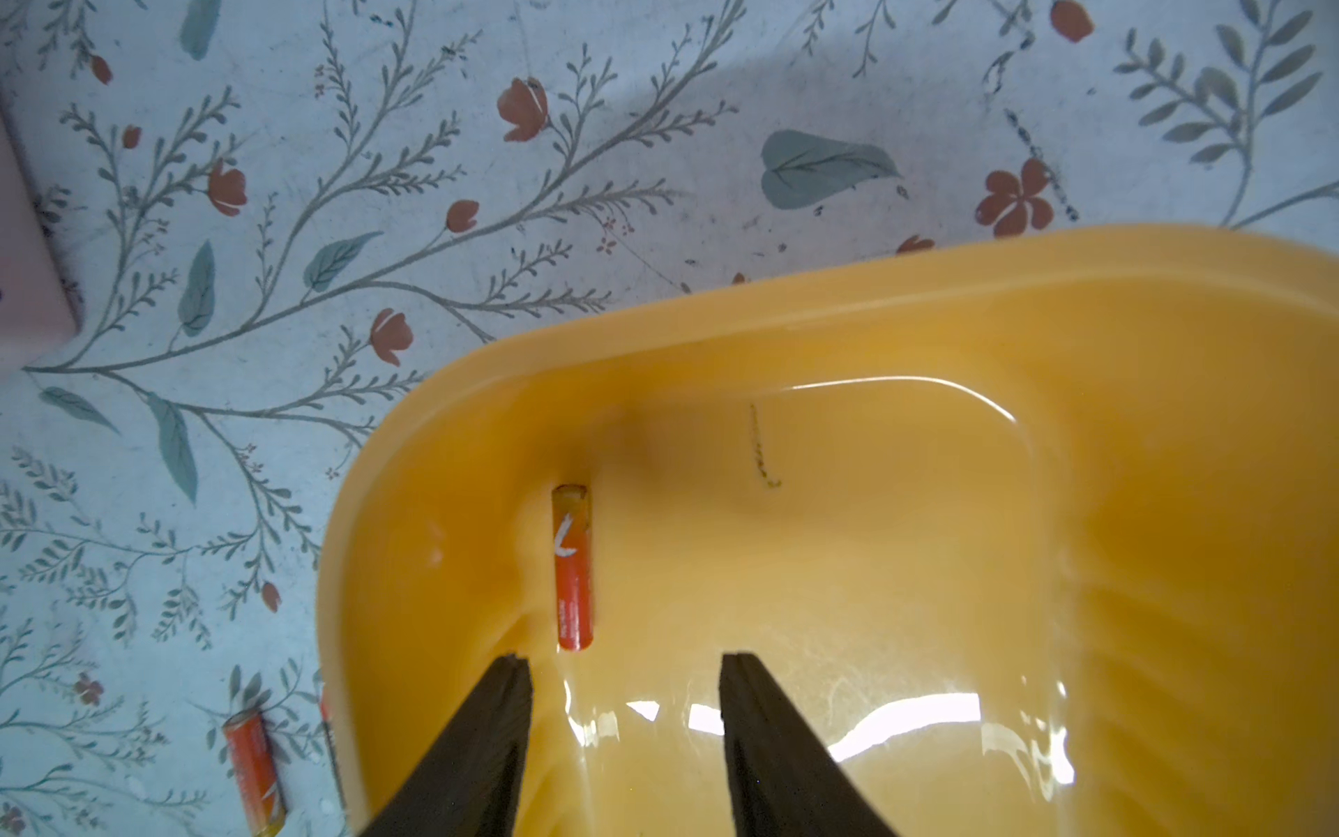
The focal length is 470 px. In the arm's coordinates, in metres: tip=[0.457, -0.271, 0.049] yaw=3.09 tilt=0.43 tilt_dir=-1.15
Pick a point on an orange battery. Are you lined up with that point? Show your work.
Orange battery: at (569, 495)
Going straight down, the gripper lands at: (666, 595)
Offset right in the image ~ -0.026 m
Offset up in the image ~ 0.027 m
Image right, in the arm's axes = (cos(yaw), sin(yaw)) = (cos(3.09), sin(3.09)) = (-0.999, 0.052)
Image up, in the arm's axes = (-sin(yaw), cos(yaw)) = (-0.052, -0.999)
Move = offset right * image right + offset up * image up = -0.026 * (-0.999, 0.052) + 0.027 * (-0.052, -0.999) = (0.025, -0.028) m
Goal = tip + move = (0.457, -0.271) + (0.025, -0.028) = (0.482, -0.299) m
Distance to move = sqrt(0.025**2 + (-0.028)**2) = 0.038 m
Lined up (within 0.02 m)? 0.038 >= 0.02, so no
